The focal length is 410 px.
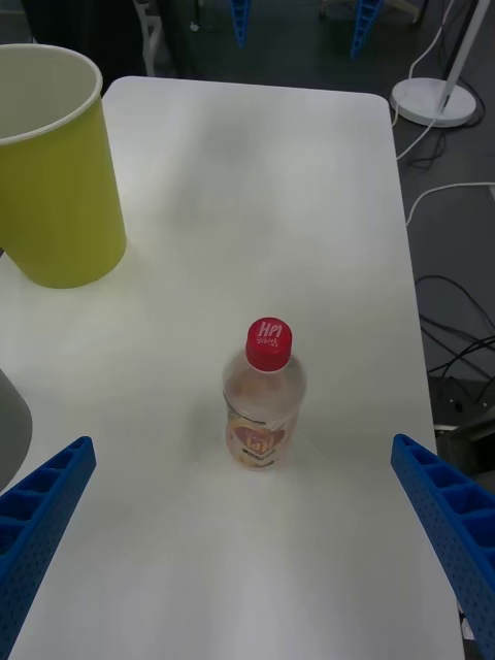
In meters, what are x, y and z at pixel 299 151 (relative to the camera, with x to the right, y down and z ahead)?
(0.100, -0.337, 0.752)

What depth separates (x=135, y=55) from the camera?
1.38 metres

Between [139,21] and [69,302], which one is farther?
[139,21]

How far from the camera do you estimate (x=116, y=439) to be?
442mm

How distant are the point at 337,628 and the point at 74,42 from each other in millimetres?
1662

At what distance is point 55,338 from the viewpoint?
514mm

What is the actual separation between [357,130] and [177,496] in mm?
742

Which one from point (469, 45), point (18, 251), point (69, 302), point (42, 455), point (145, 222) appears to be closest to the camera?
point (42, 455)

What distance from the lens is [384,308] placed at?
0.55 metres

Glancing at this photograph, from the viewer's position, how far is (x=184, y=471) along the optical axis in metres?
0.42

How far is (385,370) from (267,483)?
0.20m

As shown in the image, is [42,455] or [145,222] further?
[145,222]

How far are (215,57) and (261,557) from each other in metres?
3.04

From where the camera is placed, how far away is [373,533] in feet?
1.29

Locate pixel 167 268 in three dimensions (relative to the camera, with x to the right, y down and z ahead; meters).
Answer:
(-0.112, -0.091, 0.583)

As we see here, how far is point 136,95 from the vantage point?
2.828 feet

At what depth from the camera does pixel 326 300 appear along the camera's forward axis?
1.820 ft

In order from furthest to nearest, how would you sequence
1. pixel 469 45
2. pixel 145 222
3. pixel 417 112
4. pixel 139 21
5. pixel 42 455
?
1. pixel 417 112
2. pixel 469 45
3. pixel 139 21
4. pixel 145 222
5. pixel 42 455

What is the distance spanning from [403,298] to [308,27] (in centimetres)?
319.5

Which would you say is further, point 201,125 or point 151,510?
point 201,125

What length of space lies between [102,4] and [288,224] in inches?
43.69

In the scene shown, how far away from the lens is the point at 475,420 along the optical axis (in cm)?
74.4

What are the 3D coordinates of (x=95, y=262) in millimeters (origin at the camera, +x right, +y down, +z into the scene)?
(-203, -94, 545)
